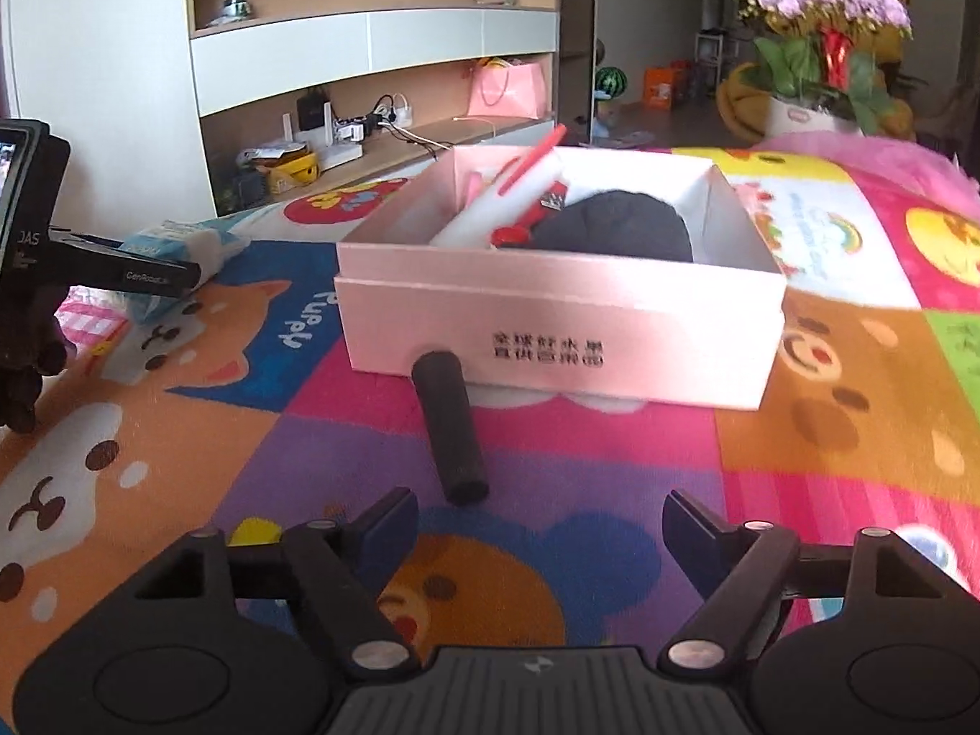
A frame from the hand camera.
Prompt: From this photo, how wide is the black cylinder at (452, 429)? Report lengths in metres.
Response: 0.019 m

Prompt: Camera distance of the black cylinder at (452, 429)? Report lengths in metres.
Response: 0.205 m

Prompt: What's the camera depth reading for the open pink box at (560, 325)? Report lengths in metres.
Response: 0.225 m

